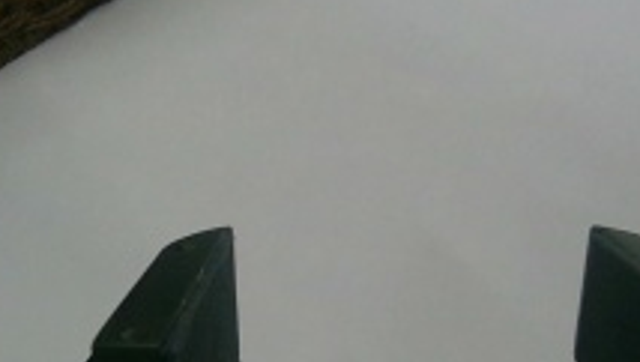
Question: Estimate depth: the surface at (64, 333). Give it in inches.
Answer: 9.2 in

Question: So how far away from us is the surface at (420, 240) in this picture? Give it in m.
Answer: 0.223 m

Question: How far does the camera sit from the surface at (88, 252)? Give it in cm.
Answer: 25.7 cm

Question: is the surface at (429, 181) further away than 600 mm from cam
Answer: nope

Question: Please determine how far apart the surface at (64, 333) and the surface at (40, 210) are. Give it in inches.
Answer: 2.6 in

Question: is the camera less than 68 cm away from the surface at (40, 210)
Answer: yep

